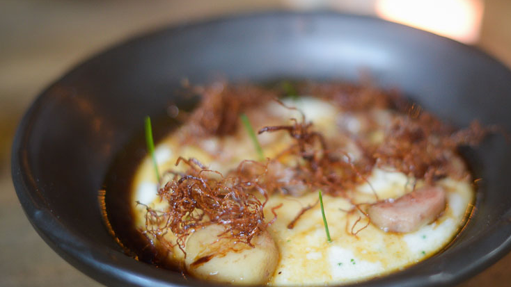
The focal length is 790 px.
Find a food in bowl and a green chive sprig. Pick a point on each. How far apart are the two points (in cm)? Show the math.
Food in bowl: at (300, 187), depth ≈ 25.3 cm
Green chive sprig: at (151, 145), depth ≈ 26.2 cm
Offset across the image ≈ 5.1 cm
Depth offset = 26.2 - 25.3 = 0.9 cm
Straight-line distance = √(offset across the image² + depth offset²) = √(5.1² + 0.9²) = 5.2 cm
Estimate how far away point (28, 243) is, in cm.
27.8
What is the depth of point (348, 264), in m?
0.230
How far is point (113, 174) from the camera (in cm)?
26.2
